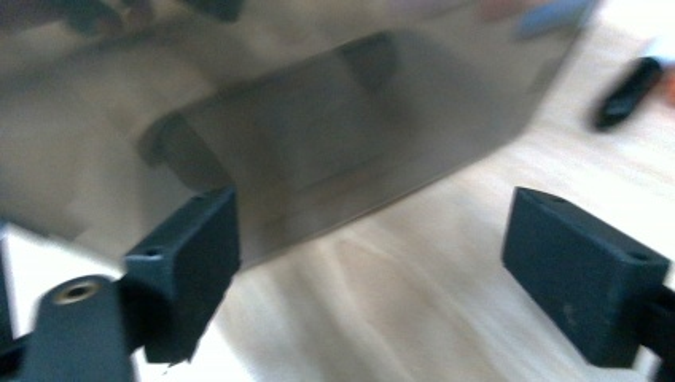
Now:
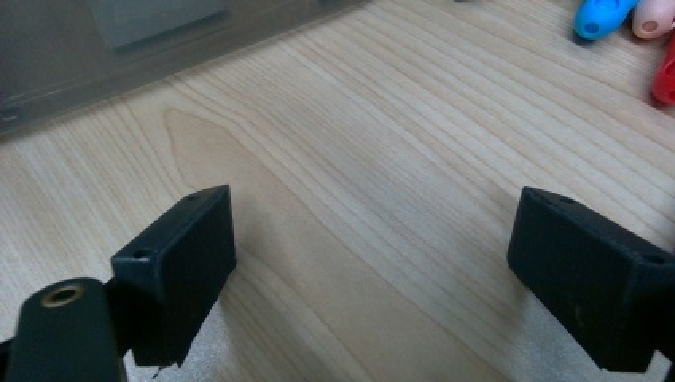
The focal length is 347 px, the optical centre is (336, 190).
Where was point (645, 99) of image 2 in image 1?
out of view
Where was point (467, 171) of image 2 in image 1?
hidden
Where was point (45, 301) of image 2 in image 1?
on the gripper
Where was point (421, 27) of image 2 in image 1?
[564, 162]
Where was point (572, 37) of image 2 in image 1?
out of view
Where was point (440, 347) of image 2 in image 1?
out of view
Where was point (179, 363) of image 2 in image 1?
on the gripper
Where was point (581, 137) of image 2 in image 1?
out of view
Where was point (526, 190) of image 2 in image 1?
on the gripper
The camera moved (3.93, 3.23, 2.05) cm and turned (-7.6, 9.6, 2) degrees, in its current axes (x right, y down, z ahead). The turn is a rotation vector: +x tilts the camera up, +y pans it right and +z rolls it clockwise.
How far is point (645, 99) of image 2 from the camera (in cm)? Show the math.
Same point in image 1: out of view, so can't triangulate
Estimated depth ≈ 12.8 cm
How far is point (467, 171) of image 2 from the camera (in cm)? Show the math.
Same point in image 1: hidden, so can't triangulate
Estimated depth ≈ 11.5 cm
